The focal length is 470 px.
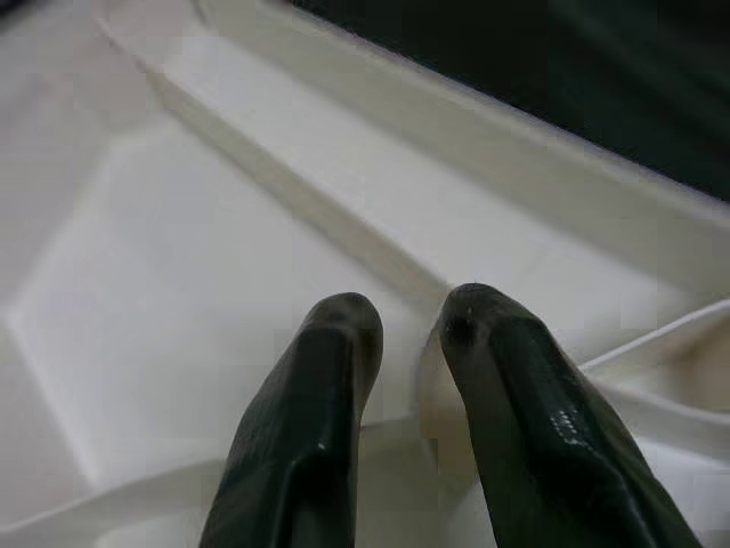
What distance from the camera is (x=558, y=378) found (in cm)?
6.3

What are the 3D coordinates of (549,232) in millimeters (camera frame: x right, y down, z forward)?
(65, -15, 167)

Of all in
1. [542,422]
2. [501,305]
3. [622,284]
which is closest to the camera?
[542,422]

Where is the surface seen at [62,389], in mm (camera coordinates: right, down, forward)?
(-118, 45, 176)

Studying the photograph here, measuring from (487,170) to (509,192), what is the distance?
0.041 feet

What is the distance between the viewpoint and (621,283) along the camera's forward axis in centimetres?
14.9

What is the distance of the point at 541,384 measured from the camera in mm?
63

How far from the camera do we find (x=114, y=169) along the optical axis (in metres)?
0.228

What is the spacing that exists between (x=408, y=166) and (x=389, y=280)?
0.178 ft

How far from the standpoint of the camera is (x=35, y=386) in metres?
0.175

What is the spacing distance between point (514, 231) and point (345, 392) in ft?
0.408

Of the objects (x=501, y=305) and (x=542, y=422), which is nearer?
(x=542, y=422)

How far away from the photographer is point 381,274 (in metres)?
0.169

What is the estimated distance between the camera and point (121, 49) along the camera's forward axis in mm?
225

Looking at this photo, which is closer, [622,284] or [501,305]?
[501,305]

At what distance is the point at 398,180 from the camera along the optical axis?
18.9cm

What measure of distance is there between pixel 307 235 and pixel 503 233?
76mm

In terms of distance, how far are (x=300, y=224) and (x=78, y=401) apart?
108 millimetres

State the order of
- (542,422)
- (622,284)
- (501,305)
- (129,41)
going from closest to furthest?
(542,422) → (501,305) → (622,284) → (129,41)

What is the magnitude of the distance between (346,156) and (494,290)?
4.89 inches

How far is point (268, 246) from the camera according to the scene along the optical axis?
0.620ft

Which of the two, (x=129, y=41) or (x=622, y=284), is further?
(x=129, y=41)

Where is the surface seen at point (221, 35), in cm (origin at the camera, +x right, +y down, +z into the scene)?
(-7.7, -12.4, 24.1)
